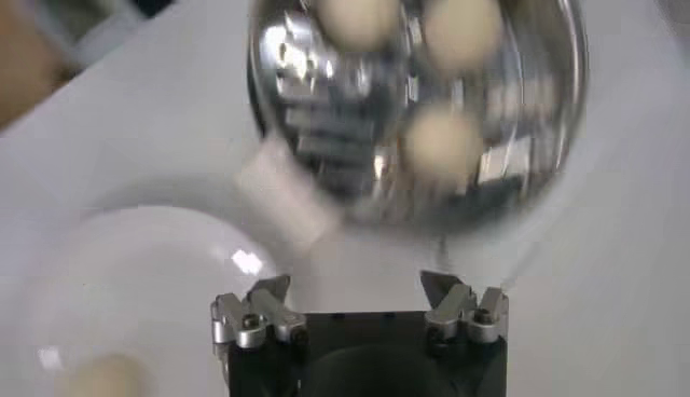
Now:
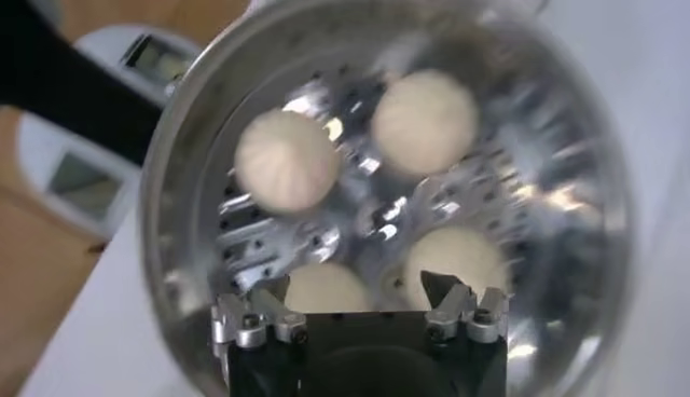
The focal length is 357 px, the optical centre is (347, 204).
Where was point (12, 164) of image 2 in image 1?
out of view
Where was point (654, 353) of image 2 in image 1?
[535, 285]
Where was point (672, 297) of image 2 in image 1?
[560, 251]
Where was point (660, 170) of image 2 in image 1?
[588, 161]
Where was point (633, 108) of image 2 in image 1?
[589, 108]
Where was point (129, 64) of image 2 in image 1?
out of view
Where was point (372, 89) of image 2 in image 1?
out of view
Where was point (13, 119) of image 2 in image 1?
out of view
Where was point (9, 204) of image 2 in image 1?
out of view
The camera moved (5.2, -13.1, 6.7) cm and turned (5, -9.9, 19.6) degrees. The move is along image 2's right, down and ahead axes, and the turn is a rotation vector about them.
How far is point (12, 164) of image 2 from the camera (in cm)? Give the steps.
In image 1: out of view, so can't triangulate
Depth ~ 115.5 cm
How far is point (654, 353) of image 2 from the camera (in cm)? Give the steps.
In image 1: (535, 285)
Lens distortion: small
With the camera's turn undone = (535, 285) rotated by (-5, 9.9, -19.6) degrees = (651, 240)
Disparity in y = 240 - 353 = -113 px
Pixels from centre = 240 - 204 = 36 px
Depth = (focal length * move down - pixels from centre * move ahead) / disparity = (357 * (-13.1) - 36 * 6.7) / (-113) = (-4676.7 - 241.2) / (-113) = -4917.9 / (-113) = 43.5 cm
